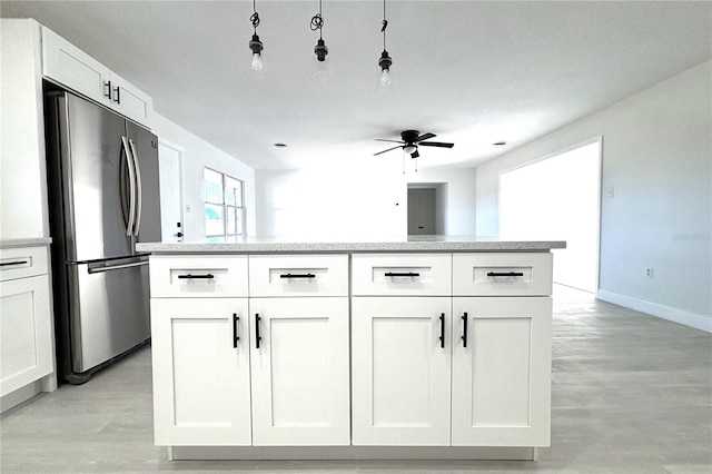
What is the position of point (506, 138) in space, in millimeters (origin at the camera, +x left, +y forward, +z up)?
(-2547, 5656, 1663)

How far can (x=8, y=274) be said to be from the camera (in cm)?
176

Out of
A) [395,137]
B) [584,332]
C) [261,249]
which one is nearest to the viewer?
[261,249]

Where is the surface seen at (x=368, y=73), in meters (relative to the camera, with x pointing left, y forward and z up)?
(-0.12, 3.15, 1.53)

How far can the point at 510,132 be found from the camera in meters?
5.29

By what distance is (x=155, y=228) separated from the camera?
2.81 metres

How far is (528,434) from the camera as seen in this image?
1.33 metres

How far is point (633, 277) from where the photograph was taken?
387cm

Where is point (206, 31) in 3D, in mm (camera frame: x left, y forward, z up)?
(1082, 2422, 1485)

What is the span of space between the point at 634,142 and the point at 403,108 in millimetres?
2675

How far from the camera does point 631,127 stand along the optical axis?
3.86 meters

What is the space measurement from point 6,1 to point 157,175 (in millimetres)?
1309

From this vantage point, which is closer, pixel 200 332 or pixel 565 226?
pixel 200 332

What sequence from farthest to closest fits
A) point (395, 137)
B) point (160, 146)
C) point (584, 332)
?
point (395, 137)
point (160, 146)
point (584, 332)

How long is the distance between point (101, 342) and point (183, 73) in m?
2.34

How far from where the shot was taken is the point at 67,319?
81.7 inches

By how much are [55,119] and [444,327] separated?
8.26 feet

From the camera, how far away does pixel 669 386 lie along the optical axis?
2.06m

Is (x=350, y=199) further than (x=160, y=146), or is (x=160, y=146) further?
(x=350, y=199)

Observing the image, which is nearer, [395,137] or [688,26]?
[688,26]

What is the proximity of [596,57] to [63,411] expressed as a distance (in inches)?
180

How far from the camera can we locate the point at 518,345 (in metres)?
1.32

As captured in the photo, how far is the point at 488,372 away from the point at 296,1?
238 centimetres
